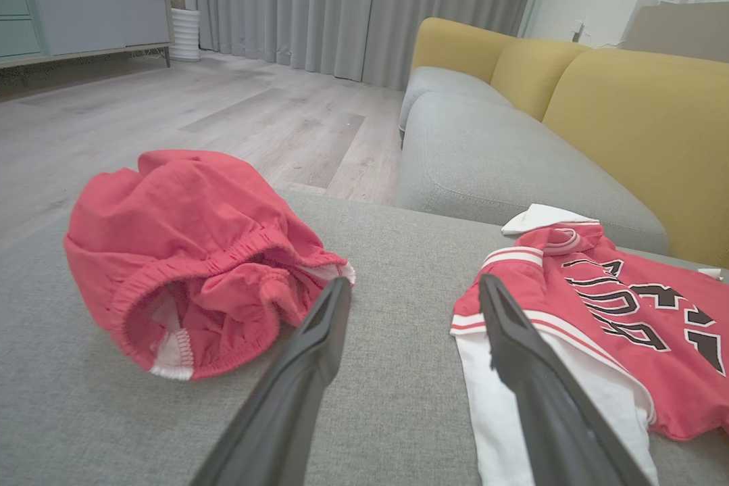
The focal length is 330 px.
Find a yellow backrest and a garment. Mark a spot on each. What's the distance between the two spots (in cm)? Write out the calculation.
Yellow backrest: pixel (714, 135), depth ≈ 67.4 cm
Garment: pixel (200, 263), depth ≈ 19.2 cm
Gap across the image ≈ 80.9 cm
Depth gap = 67.4 - 19.2 = 48.2 cm
Distance = sqrt(gap across the image^2 + depth gap^2) = sqrt(80.9^2 + 48.2^2) = 94.2 cm
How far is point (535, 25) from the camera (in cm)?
270.4
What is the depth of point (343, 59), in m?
3.295
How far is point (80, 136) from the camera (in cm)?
120.4
